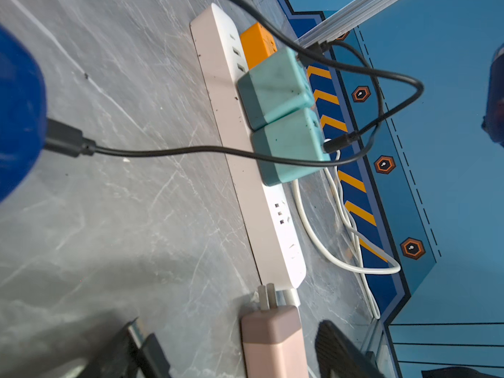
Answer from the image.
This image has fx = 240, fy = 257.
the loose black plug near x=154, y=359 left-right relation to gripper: left
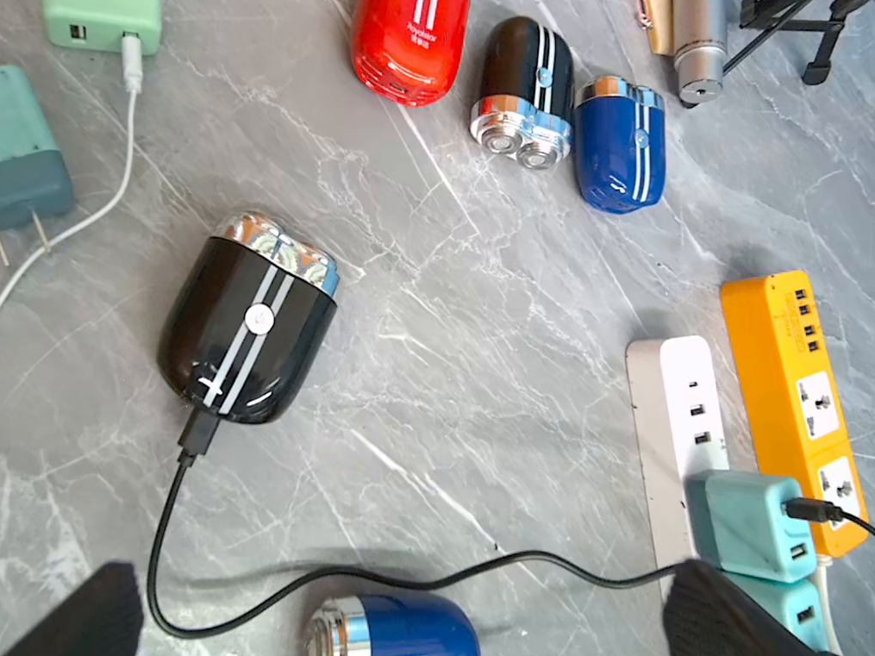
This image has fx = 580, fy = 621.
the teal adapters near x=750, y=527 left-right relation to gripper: right
